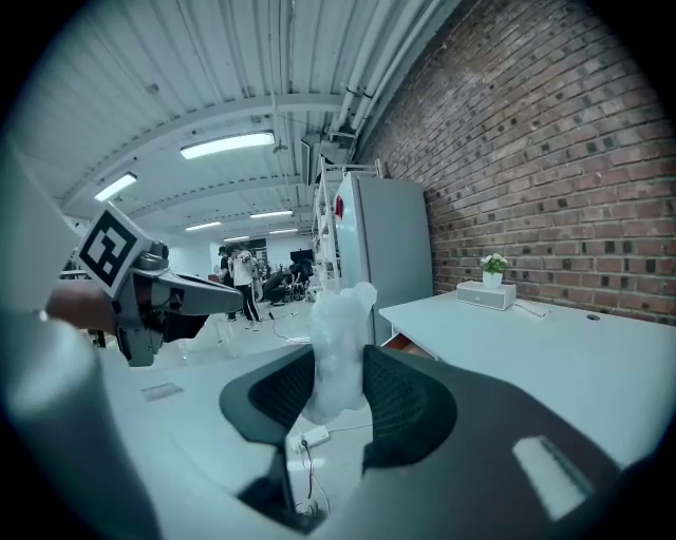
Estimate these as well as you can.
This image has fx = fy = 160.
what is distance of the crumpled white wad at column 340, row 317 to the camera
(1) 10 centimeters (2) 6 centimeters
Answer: (1)
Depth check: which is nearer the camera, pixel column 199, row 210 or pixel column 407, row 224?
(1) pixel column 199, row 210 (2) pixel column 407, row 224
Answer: (2)
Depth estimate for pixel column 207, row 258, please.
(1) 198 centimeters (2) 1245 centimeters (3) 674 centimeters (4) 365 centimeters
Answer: (4)
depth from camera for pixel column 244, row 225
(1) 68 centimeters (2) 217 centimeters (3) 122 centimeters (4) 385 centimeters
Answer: (4)
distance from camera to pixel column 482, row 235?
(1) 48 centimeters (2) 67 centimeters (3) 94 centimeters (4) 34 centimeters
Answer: (2)
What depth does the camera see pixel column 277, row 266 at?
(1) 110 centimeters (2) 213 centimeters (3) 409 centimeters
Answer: (3)
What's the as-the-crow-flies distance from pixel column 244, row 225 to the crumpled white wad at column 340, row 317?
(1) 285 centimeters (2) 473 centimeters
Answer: (2)
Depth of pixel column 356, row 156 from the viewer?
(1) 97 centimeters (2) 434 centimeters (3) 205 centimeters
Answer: (3)
